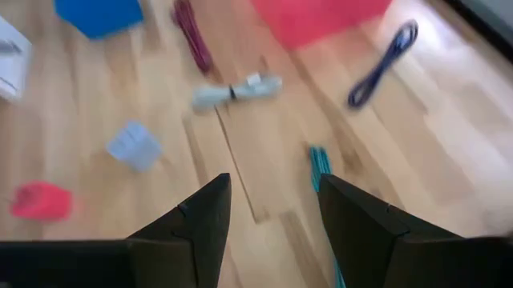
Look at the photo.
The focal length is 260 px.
To line the gripper up with the pink block located at [301, 20] in its own frame, it must move 8.4 cm up.
The approach-axis offset between the TCP and the lavender charger block located at [134, 147] is 15.7 cm.
To reach the pink block located at [301, 20], the hand has to go right.
In the left-right direction, the lavender charger block located at [134, 147] is displaced from the claw by 13.6 cm left.
